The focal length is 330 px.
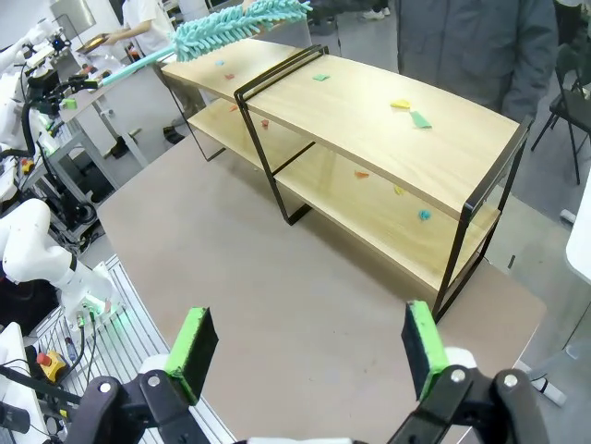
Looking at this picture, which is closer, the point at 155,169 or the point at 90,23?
the point at 155,169

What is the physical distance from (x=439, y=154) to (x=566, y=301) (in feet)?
4.900

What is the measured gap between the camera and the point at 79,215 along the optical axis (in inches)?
82.80

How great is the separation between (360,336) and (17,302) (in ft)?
7.193

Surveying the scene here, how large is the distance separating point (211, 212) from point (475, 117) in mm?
689

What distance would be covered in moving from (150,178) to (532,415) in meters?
1.152

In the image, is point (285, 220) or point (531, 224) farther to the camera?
point (531, 224)

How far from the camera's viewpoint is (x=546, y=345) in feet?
3.763

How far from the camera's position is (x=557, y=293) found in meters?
1.259

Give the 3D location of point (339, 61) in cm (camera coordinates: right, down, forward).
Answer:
(8.1, -31.4, 57.1)

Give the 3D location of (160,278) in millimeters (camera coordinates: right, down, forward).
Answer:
(-342, 126, 788)

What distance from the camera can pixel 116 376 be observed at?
0.790 metres

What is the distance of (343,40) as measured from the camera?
3.204m

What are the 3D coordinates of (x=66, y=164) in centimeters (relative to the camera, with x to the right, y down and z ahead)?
(-196.8, -55.2, 234.5)

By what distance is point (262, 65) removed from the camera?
613 mm

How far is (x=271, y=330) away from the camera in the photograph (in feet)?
2.125

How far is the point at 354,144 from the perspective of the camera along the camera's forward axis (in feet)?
1.354

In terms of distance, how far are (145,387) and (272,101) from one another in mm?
505

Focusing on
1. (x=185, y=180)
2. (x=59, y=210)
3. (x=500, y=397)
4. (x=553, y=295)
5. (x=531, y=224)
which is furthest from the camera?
(x=59, y=210)

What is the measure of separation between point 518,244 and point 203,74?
5.377 feet

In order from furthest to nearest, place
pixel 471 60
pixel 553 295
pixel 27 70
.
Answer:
pixel 553 295, pixel 471 60, pixel 27 70

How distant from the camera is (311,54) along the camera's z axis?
1.911ft

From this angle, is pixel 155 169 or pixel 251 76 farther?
pixel 155 169
